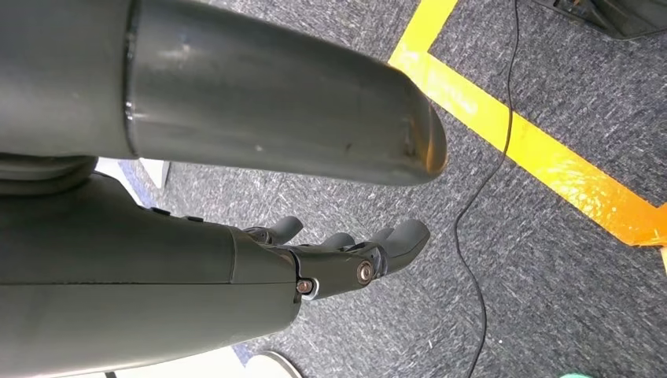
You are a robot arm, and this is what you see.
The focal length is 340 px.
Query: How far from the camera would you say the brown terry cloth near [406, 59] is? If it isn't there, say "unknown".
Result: unknown
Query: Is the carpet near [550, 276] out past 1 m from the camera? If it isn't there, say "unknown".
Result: nope
